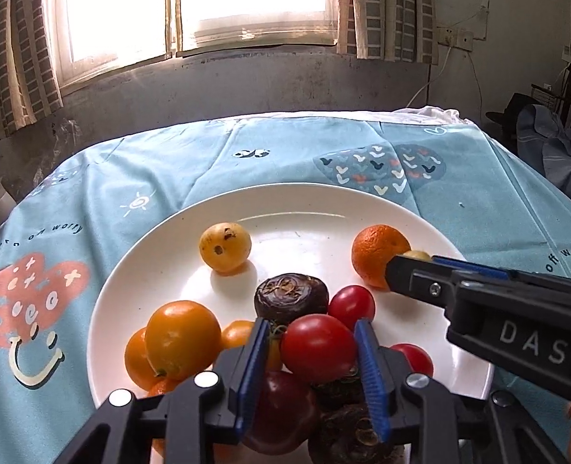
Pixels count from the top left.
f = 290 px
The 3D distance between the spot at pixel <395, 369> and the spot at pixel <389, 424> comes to 2.2 cm.
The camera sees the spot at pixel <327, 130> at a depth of 46.0 cm.
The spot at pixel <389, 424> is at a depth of 6.0 cm.
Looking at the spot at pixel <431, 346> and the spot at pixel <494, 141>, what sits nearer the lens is the spot at pixel <431, 346>.
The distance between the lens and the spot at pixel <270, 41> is 82.3 cm.
